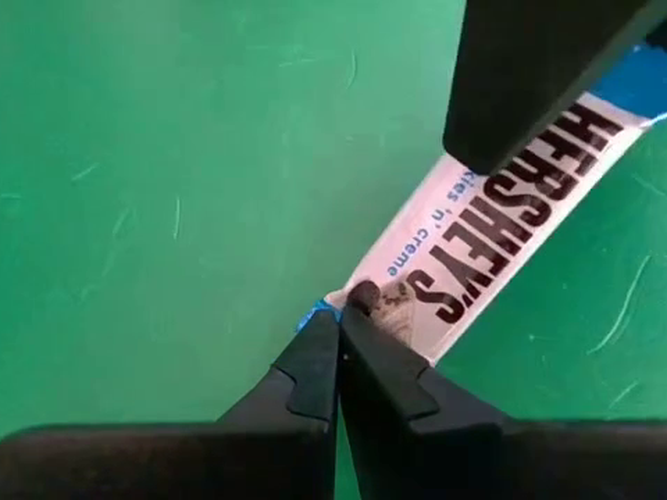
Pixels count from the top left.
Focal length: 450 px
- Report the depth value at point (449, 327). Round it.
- 10 cm.
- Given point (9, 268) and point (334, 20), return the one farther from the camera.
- Point (334, 20).
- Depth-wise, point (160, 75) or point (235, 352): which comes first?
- Point (235, 352).
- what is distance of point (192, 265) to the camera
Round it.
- 12 cm.
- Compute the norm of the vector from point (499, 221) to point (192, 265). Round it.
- 8 cm.
